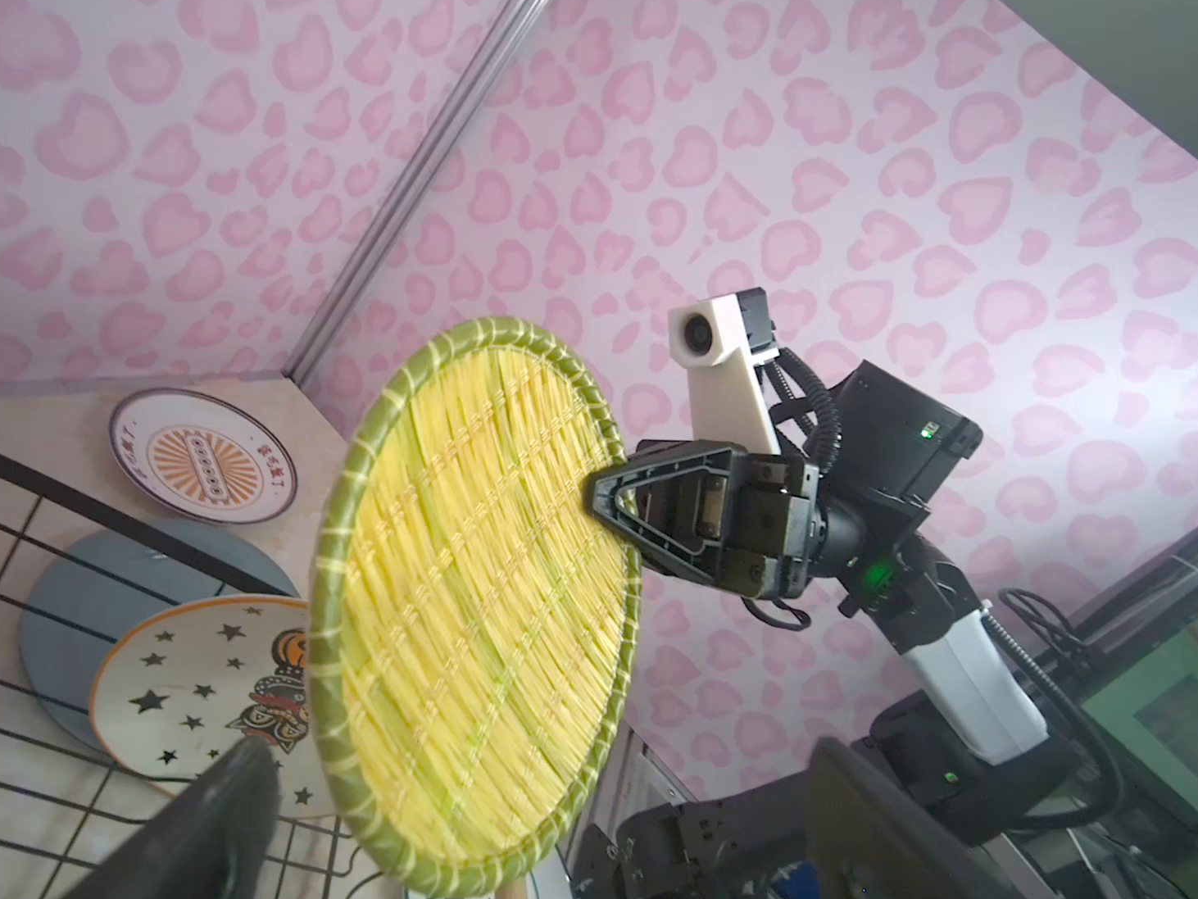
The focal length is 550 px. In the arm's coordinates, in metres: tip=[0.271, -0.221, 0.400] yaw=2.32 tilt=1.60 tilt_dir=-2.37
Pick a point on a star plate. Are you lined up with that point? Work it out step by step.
Star plate: at (176, 694)
Where the gripper would land if lowered vertically: below the image
Offset right in the image ~ -0.046 m
Offset up in the image ~ 0.208 m
Image right, in the arm's axes = (cos(yaw), sin(yaw)) = (cos(2.32), sin(2.32)) = (-0.681, 0.732)
Image up, in the arm's axes = (-sin(yaw), cos(yaw)) = (-0.732, -0.681)
Move = offset right * image right + offset up * image up = -0.046 * (-0.681, 0.732) + 0.208 * (-0.732, -0.681) = (-0.121, -0.175) m
New position = tip + move = (0.271, -0.221) + (-0.121, -0.175) = (0.150, -0.396) m
Distance to move = sqrt((-0.121)**2 + (-0.175)**2) = 0.213 m
Lined up (within 0.02 m)? 0.213 >= 0.02, so no
